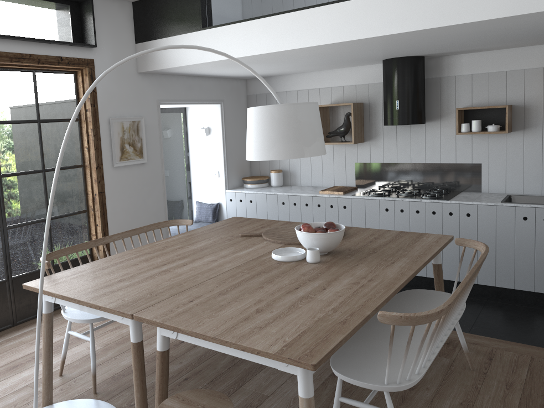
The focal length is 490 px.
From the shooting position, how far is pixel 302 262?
9.70 ft

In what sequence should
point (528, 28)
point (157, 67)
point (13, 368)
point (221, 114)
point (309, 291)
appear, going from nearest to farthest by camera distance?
point (309, 291) < point (13, 368) < point (528, 28) < point (157, 67) < point (221, 114)

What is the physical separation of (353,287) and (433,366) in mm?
1123

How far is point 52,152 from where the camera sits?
4218mm

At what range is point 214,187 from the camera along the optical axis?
20.5ft

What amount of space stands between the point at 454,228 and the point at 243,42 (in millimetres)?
2615

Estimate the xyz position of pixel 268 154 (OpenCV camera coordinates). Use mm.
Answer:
(-19, -260, 2559)

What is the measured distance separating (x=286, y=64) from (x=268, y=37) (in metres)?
0.97

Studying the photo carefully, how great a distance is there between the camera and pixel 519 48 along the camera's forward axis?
470 cm

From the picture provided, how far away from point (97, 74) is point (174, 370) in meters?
2.75

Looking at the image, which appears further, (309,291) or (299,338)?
(309,291)

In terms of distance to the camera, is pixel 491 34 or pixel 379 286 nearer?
pixel 379 286

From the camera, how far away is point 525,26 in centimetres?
345

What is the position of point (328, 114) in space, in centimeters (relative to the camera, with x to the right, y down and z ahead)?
(66, -107, 580)

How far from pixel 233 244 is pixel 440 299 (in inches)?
54.0

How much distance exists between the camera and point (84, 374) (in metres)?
3.23

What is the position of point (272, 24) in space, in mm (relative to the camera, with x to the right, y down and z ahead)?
(-3, -1456, 3897)

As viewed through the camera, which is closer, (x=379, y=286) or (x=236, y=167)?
(x=379, y=286)

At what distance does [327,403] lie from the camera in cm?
285

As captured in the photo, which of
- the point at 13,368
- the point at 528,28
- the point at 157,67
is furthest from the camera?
the point at 157,67

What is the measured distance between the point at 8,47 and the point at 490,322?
4.47 metres

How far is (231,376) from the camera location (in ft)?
10.4

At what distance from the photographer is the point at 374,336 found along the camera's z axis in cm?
262
